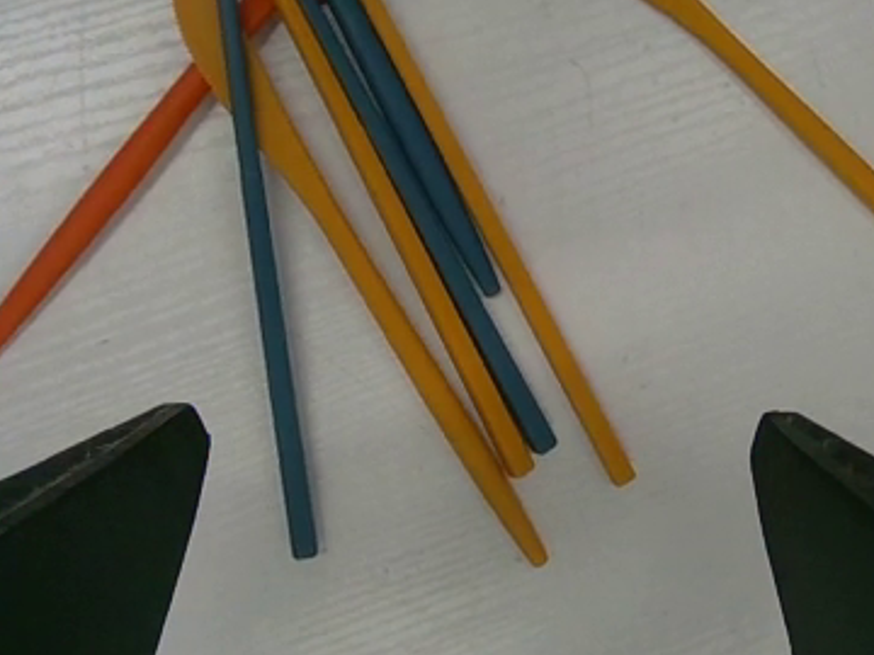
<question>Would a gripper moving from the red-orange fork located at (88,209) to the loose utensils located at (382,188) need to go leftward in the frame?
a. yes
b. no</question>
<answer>b</answer>
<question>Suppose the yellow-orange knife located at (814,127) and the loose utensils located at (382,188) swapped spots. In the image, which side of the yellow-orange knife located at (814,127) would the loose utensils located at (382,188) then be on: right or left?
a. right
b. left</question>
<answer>a</answer>
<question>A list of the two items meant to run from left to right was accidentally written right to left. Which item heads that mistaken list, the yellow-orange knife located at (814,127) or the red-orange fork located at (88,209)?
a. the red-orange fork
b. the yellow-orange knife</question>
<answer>b</answer>
